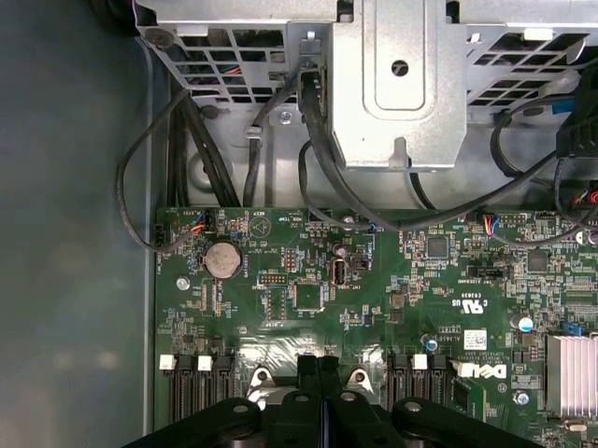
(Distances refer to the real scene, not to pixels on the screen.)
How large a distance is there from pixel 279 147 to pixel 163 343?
0.14 meters

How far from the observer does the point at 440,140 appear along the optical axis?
13.2 centimetres

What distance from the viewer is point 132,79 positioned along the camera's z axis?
186 mm

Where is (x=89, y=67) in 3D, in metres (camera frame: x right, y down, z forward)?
(-0.082, -0.064, 0.145)

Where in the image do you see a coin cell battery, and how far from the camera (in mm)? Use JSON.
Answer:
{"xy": [222, 260], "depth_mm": 207}

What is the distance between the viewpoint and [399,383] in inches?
8.14

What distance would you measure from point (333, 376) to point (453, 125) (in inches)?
3.92

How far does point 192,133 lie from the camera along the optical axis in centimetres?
22.1

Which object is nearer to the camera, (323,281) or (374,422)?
(374,422)

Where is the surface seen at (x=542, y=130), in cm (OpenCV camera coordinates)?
(15.3, -6.1, 22.8)

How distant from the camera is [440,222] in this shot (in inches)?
8.06

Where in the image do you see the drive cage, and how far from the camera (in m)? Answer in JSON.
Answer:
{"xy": [402, 84], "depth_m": 0.132}

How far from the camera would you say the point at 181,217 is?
0.701ft

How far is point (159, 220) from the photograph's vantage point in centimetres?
21.3

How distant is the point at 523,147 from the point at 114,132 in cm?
23.2

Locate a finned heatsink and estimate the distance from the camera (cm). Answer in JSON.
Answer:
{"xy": [572, 374], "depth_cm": 20.0}

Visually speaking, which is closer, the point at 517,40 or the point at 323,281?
the point at 517,40

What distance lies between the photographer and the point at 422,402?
108mm

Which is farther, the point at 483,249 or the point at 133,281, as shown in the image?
the point at 483,249

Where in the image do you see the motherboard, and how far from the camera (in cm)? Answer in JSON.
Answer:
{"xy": [374, 299], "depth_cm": 21.2}

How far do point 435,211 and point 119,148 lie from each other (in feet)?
0.56
